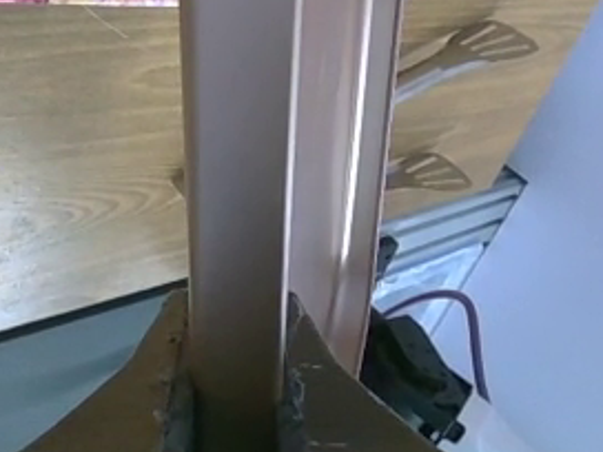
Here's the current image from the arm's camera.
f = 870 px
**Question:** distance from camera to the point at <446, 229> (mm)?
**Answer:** Roughly 783 millimetres.

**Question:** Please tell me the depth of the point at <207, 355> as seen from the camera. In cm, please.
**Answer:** Maybe 9.7 centimetres.

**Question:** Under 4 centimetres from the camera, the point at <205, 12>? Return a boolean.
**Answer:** False

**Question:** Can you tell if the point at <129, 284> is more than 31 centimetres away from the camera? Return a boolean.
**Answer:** True

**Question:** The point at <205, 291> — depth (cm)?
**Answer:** About 9.6 centimetres.

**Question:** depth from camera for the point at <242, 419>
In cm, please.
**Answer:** It's 8.7 centimetres away.

